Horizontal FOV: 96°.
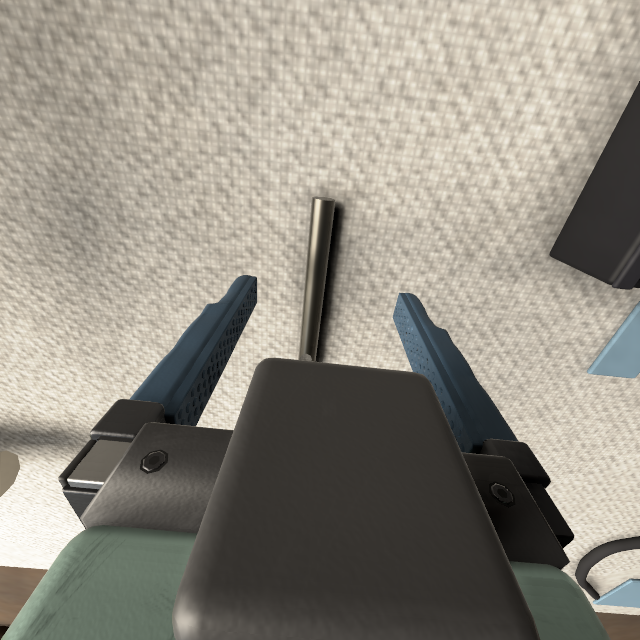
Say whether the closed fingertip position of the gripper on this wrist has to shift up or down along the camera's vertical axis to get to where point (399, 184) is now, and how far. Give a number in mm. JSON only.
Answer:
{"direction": "up", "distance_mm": 67}

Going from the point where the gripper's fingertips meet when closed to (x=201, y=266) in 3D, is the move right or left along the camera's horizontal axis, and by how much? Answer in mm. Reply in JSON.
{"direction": "left", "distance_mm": 87}

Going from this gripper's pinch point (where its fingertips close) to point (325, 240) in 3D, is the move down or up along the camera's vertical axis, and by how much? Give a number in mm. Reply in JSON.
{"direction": "up", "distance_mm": 36}

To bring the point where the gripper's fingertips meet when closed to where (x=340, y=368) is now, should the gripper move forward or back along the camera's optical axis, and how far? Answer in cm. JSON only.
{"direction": "back", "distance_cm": 11.8}

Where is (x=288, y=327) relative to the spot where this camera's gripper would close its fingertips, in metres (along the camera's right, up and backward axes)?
(-0.029, -0.019, -0.056)

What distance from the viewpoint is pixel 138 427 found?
0.069 meters

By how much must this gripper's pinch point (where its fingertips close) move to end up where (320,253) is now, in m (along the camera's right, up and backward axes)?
(-0.004, 0.028, -0.012)

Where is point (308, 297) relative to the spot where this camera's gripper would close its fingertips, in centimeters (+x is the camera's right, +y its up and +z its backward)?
(-1.2, 0.2, -2.8)

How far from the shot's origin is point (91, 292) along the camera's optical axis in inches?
8.41

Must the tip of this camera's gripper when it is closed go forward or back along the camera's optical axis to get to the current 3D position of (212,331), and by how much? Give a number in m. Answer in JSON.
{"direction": "back", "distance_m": 0.058}

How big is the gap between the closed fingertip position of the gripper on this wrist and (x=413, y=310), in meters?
0.050

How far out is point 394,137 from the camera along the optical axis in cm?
15.9

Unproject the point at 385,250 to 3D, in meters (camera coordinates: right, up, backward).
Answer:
(0.044, 0.046, -0.191)

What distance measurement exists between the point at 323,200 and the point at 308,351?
0.108m

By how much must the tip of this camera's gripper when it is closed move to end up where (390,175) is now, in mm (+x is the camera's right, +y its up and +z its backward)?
(37, 72, -1)

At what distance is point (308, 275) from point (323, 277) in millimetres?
10

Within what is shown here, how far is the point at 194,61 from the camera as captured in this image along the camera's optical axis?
14.5 cm

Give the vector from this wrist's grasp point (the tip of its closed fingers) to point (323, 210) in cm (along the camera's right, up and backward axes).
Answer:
(-0.2, 5.0, 0.1)

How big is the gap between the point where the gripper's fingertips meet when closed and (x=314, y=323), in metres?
0.042
